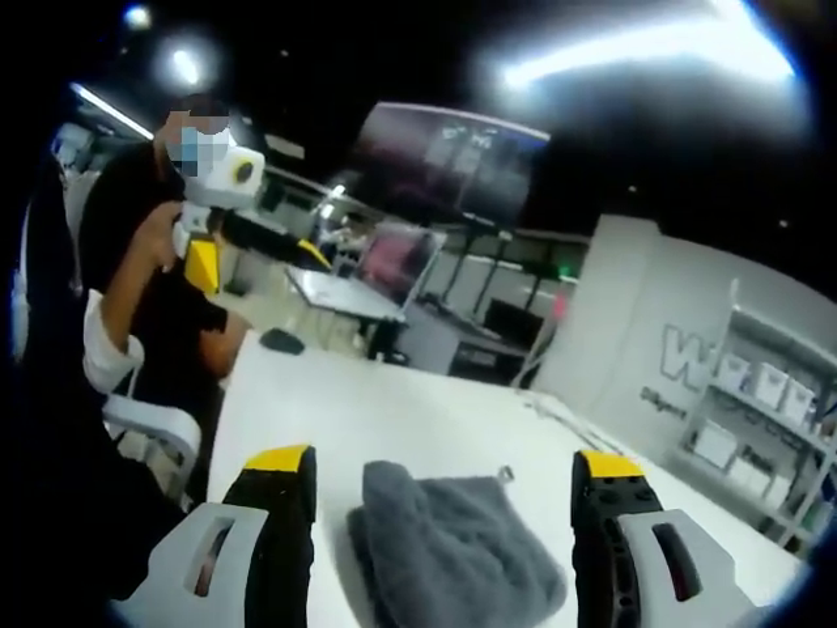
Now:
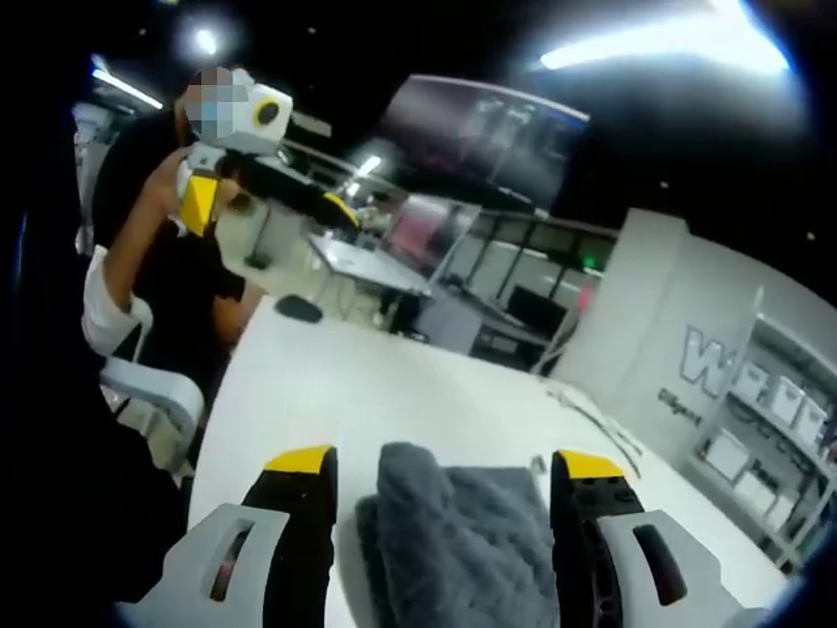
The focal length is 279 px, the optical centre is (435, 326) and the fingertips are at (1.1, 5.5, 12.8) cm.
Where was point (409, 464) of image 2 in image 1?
[387, 478]
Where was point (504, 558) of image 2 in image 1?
[474, 553]
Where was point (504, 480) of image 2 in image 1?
[473, 488]
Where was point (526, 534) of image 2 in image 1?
[494, 533]
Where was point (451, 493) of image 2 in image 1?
[425, 501]
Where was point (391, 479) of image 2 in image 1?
[373, 491]
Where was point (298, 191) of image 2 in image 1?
[276, 241]
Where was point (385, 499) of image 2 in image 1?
[368, 507]
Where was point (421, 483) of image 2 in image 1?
[398, 493]
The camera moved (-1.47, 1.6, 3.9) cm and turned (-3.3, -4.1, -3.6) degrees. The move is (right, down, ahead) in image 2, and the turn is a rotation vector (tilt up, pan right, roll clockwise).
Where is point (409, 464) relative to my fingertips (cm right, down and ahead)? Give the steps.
In image 1: (387, 478)
Lens distortion: too large to triangulate
Depth by eye ≈ 18.2 cm
Right of the camera ≈ -1.9 cm
Down from the camera ≈ 9.9 cm
Offset = (right, down, depth) - fingertips = (-1.9, 9.9, 18.2) - (1.1, 5.5, 12.8) = (-3.0, 4.4, 5.4) cm
Would closing now pinch that exact spot? no
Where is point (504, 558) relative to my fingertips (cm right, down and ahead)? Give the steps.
In image 1: (474, 553)
Lens distortion: large, but it has little effect on this depth
Corrected for the turn = (474, 553) rotated by (3.3, 4.1, 3.6) degrees = (479, 532)
Disparity in y = 532 - 558 = -26 px
Pixels from centre = 532 - 326 = 206 px
Depth = (focal length · move down - pixels from centre · move ahead) / disparity = (279 · 1.6 - 206 · 3.9) / (-26) = (446.4 - 803.4) / (-26) = -357 / (-26) = 13.7 cm
Right of the camera ≈ 4.7 cm
Down from the camera ≈ 15.8 cm
Offset = (right, down, depth) - fingertips = (4.7, 15.8, 13.7) - (1.1, 5.5, 12.8) = (3.6, 10.3, 0.9) cm
Would closing now pinch that exact spot? no
